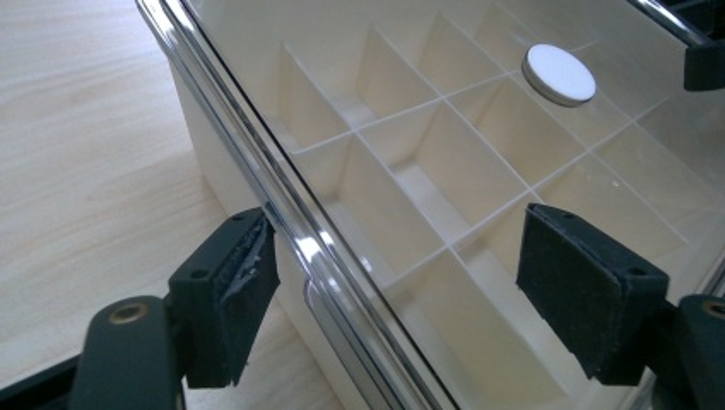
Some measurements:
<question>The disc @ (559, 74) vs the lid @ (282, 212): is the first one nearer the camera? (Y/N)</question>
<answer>N</answer>
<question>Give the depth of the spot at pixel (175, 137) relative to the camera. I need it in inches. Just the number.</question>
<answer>7.7</answer>
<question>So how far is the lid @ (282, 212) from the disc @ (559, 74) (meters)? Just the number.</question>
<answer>0.220</answer>
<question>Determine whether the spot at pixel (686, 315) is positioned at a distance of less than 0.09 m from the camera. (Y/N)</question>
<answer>Y</answer>
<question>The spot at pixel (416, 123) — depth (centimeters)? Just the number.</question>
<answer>19.2</answer>
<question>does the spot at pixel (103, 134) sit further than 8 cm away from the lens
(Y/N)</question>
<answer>Y</answer>
